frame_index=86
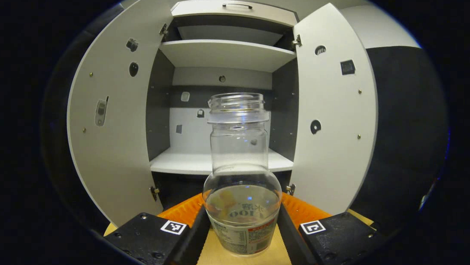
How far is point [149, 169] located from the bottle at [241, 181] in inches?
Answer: 14.2 inches.
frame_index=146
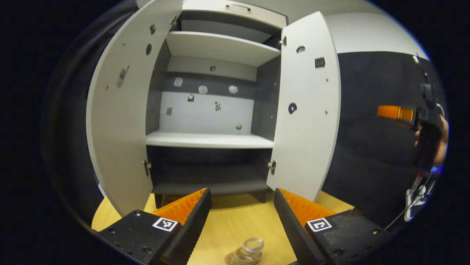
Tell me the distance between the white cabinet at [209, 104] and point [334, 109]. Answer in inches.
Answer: 21.5 inches.
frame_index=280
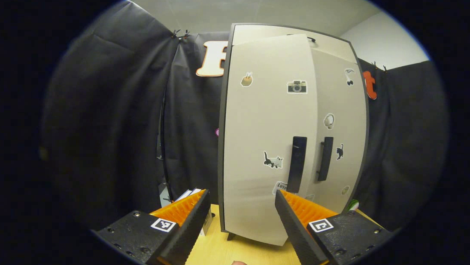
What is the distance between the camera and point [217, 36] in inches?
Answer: 27.4 inches.
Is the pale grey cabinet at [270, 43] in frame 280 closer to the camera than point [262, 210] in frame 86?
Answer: No.
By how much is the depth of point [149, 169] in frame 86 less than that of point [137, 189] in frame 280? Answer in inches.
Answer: 9.1 inches.
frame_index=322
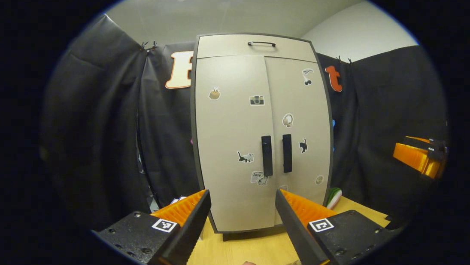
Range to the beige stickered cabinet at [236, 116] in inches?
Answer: 16.0 inches.
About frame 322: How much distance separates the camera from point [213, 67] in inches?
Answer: 16.0 inches.
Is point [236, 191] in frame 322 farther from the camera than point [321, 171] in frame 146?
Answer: Yes.
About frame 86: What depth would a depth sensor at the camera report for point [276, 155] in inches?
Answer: 21.2 inches.
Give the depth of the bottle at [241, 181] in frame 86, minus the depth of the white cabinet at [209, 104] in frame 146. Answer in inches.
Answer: -22.6 inches.
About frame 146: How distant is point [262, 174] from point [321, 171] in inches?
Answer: 12.1 inches.
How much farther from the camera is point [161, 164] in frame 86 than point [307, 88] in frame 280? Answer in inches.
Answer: 4.3 inches.
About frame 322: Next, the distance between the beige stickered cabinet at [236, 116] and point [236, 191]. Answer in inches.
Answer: 10.7 inches.
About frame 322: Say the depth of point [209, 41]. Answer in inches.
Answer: 16.7 inches.
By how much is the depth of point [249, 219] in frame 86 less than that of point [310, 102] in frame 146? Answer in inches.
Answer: 9.8 inches.
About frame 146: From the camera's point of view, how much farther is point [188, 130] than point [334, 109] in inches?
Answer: 15.5 inches.
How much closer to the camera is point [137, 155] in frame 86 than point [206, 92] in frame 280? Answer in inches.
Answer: 18.5 inches.
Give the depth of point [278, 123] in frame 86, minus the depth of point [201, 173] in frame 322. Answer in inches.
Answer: 5.2 inches.
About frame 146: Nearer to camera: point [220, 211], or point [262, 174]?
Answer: Point [220, 211].
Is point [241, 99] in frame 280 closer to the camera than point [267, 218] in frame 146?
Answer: Yes.
